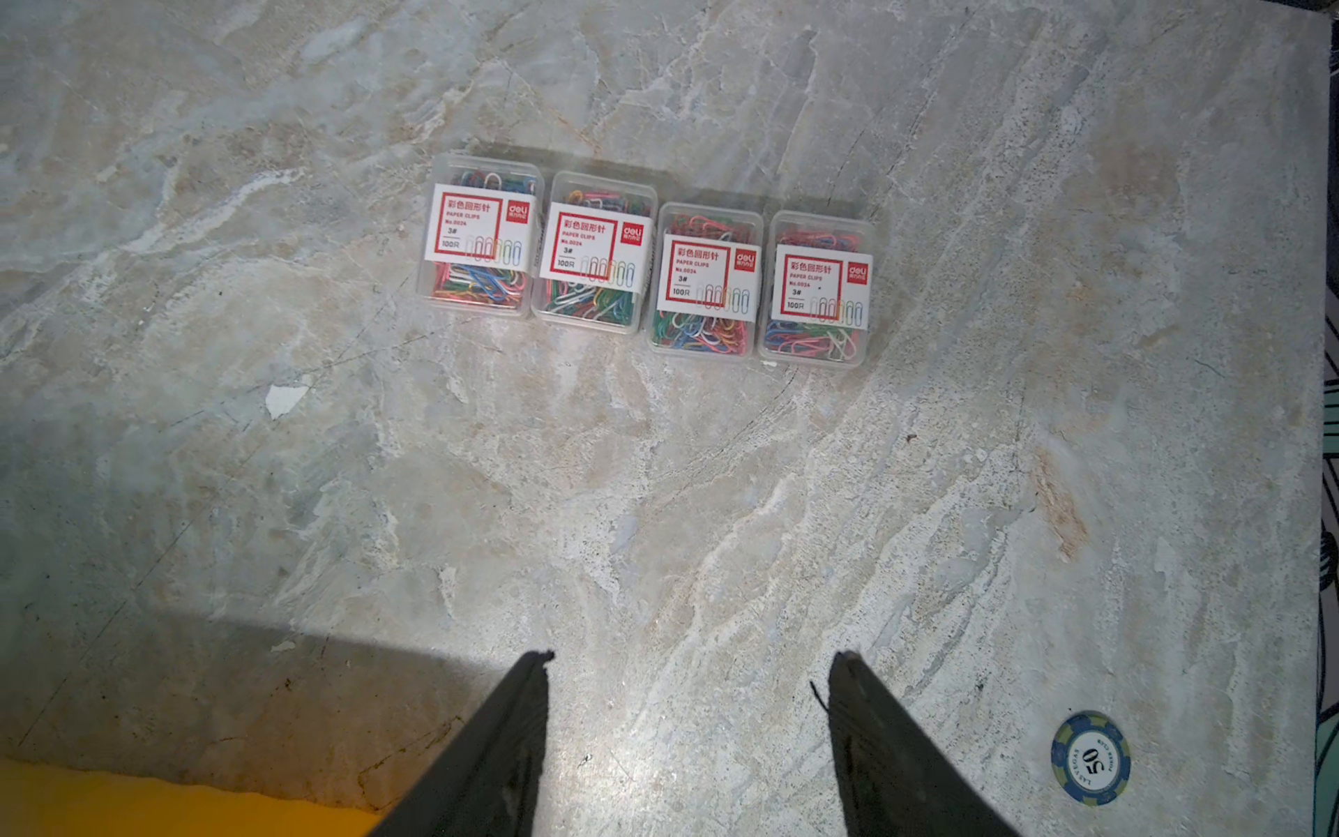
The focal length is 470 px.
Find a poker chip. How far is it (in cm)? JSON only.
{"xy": [1090, 748], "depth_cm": 24.0}
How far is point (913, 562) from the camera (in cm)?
24.6
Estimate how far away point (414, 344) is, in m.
0.242
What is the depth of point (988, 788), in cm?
23.9
